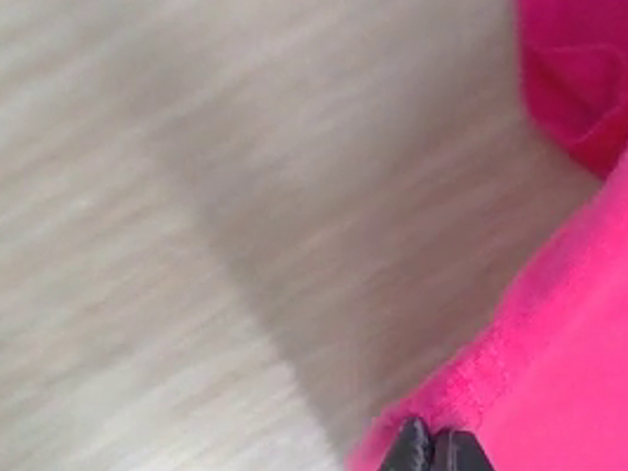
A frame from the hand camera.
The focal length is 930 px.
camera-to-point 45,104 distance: 15.4 inches.
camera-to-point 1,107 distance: 15.4 inches.
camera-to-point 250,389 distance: 15.6 inches.
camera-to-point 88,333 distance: 15.6 inches.
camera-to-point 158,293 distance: 15.5 inches.
